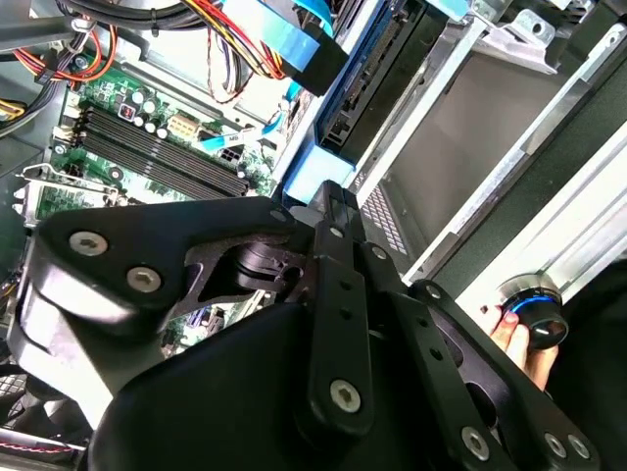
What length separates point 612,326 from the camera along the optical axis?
59.7 centimetres

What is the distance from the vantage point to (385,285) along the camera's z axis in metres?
0.114

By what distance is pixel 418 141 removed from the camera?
303 millimetres

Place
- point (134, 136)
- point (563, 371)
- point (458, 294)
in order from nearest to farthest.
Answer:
point (458, 294), point (134, 136), point (563, 371)

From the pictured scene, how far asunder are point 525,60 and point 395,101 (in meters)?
0.063

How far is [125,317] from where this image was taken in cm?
6.5

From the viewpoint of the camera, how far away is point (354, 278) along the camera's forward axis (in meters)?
0.098

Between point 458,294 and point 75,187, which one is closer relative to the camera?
point 458,294

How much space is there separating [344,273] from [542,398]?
57 millimetres

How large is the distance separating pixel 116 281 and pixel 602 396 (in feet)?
2.458

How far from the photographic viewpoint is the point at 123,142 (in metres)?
0.301

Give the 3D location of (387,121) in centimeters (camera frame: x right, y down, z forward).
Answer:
(3.3, -4.8, 16.7)

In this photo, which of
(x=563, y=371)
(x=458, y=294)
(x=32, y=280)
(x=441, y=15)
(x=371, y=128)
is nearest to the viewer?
(x=32, y=280)

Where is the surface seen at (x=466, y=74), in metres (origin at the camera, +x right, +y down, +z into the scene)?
(0.108, -0.111, 0.269)

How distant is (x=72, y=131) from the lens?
0.286m

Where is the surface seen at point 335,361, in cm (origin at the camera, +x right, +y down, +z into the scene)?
(0.4, 2.3, 7.0)

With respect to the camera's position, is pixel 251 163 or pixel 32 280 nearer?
pixel 32 280

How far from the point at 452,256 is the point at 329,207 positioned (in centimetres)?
7.1

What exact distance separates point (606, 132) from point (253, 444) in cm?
16.8

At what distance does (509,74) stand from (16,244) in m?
0.407

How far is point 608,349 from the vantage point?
0.592 metres

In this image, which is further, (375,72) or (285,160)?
(285,160)

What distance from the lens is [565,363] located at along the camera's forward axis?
2.157 ft
